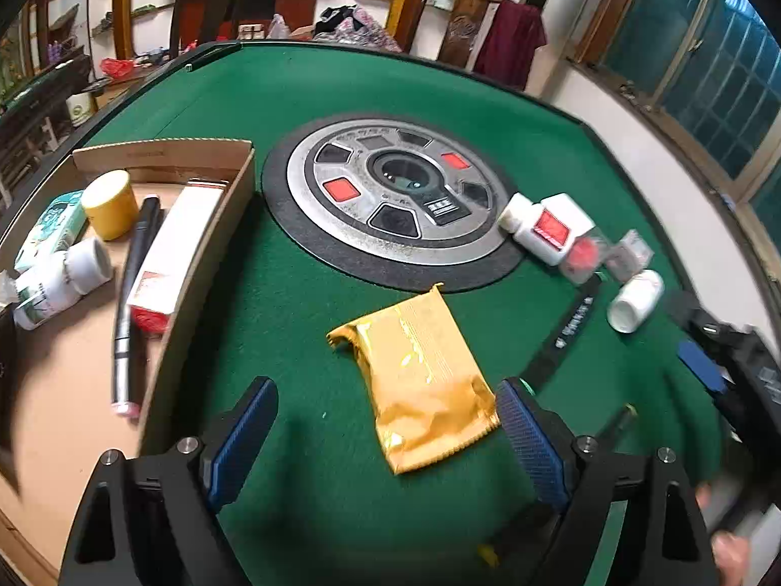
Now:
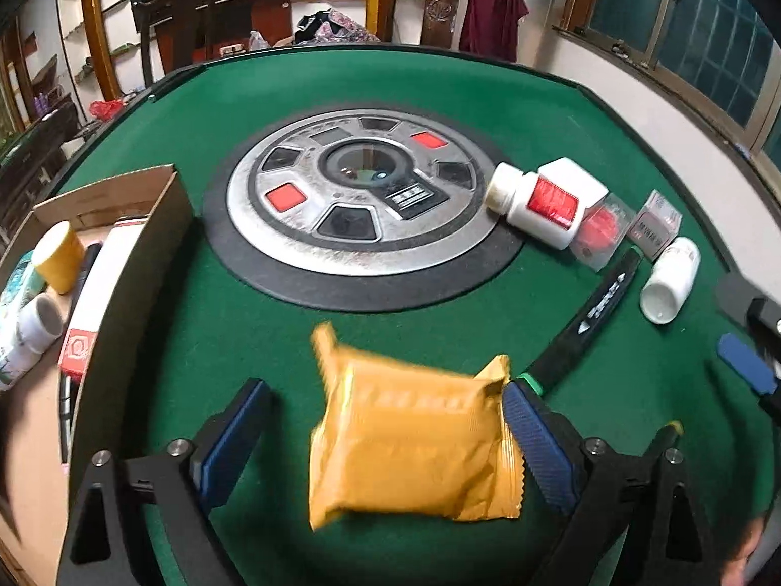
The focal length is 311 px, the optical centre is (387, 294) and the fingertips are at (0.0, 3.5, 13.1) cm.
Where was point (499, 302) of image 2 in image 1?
[504, 298]
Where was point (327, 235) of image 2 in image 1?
[379, 228]
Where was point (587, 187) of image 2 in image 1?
[578, 220]
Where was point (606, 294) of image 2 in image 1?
[582, 306]
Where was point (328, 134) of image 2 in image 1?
[372, 140]
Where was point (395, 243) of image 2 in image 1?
[431, 242]
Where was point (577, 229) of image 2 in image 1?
[566, 252]
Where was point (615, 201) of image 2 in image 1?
[598, 234]
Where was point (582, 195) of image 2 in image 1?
[573, 226]
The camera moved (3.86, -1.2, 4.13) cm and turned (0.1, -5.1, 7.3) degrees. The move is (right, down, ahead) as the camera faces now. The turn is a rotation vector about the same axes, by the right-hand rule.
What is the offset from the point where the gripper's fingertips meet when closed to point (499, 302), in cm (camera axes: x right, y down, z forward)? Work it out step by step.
Match in image 1: (504, 298)
Lens distortion: too large to triangulate
Depth ≈ 14.6 cm
Right of the camera ≈ 5.5 cm
Down from the camera ≈ 0.4 cm
From the fingertips = (right, down, depth) − fingertips = (5.5, 0.4, 14.6) − (0.0, 3.5, 13.1) = (5.5, -3.1, 1.5) cm
If I closed now, would that point be between the fingertips? no
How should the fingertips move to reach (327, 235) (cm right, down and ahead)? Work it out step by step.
Match in image 1: (379, 228)
Lens distortion: small
Corrected for the turn = (379, 228) rotated by (-0.1, 5.1, -7.3) degrees = (398, 228)
Shift in x = 398 − 327 = 71 px
Pixels from centre = 398 − 387 = 11 px
Depth = (focal length × move right − pixels from centre × move ahead) ÷ shift = (311 × 3.86 − 11 × 4.13) ÷ 71 = (1200.46 − 45.43) ÷ 71 = 1155.03 ÷ 71 = 16.3 cm
Right of the camera = (x − centre x) × depth ÷ focal length = (327 − 387) × 16.3 ÷ 311 = -3.1 cm
Down from the camera = (y − centre y) × depth ÷ focal length = (235 − 294) × 16.3 ÷ 311 = -3.1 cm
From the fingertips = (right, down, depth) − fingertips = (-3.1, -3.1, 16.3) − (0.0, 3.5, 13.1) = (-3.1, -6.6, 3.2) cm
If I closed now, would that point be between the fingertips? no
